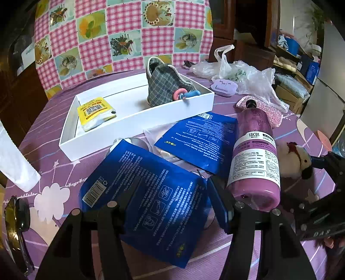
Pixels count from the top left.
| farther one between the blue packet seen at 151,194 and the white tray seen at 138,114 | the white tray |
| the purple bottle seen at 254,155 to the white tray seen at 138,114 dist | 14.9 cm |
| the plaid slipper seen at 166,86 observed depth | 17.1 cm |
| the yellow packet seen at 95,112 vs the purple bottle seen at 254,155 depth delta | 9.5 cm |
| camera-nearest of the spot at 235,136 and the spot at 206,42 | the spot at 235,136 |
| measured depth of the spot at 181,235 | 10.2 cm |
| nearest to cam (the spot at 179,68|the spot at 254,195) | the spot at 254,195 |
